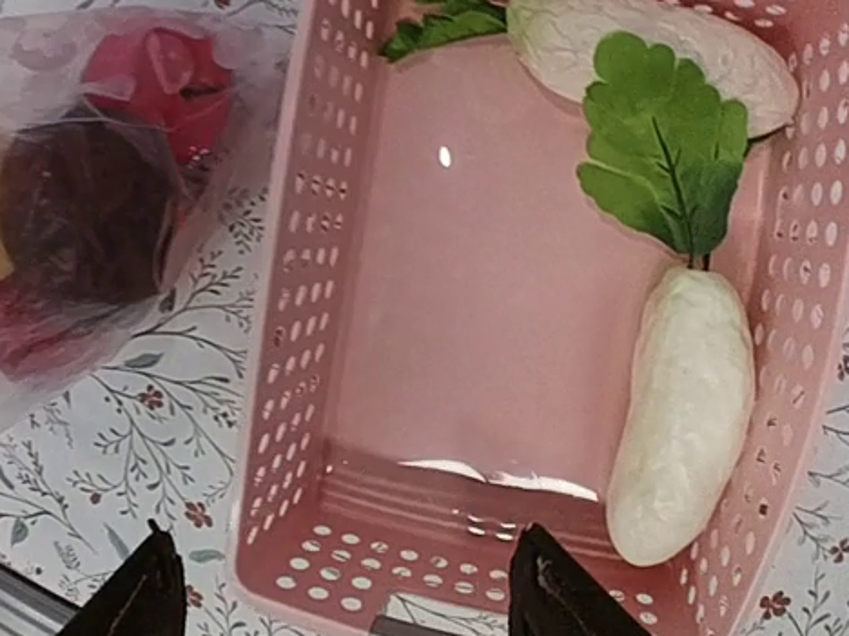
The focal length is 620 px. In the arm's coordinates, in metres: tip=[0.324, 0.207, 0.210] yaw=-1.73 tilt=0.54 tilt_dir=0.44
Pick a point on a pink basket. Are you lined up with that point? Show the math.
Pink basket: pixel (448, 310)
Where the gripper would land: (477, 354)
Offset right in the image ≈ -0.013 m
Offset up in the image ≈ 0.020 m
Image right, in the arm's axes = (cos(yaw), sin(yaw)) = (cos(-1.73), sin(-1.73)) = (-0.159, -0.987)
Image up, in the arm's axes = (-sin(yaw), cos(yaw)) = (0.987, -0.159)
Move = offset right × image right + offset up × image up = -0.013 × (-0.159, -0.987) + 0.020 × (0.987, -0.159) = (0.022, 0.010) m
New position = tip + move = (0.324, 0.207) + (0.022, 0.010) = (0.346, 0.217) m
Length of the move = √(0.022² + 0.010²) = 0.024 m
Lined up (within 0.02 m)? 0.024 ≥ 0.02, so no
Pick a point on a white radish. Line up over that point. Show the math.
White radish: pixel (686, 428)
Where the gripper would land: (477, 354)
Offset right in the image ≈ 0.088 m
Offset up in the image ≈ -0.021 m
Image right, in the arm's axes = (cos(yaw), sin(yaw)) = (cos(-1.73), sin(-1.73)) = (-0.159, -0.987)
Image up, in the arm's axes = (-sin(yaw), cos(yaw)) = (0.987, -0.159)
Move = offset right × image right + offset up × image up = 0.088 × (-0.159, -0.987) + (-0.021) × (0.987, -0.159) = (-0.035, -0.084) m
New position = tip + move = (0.324, 0.207) + (-0.035, -0.084) = (0.289, 0.123) m
Length of the move = √((-0.035)² + (-0.084)²) = 0.091 m
Lined up to begin with (within 0.02 m)? 0.091 ≥ 0.02, so no
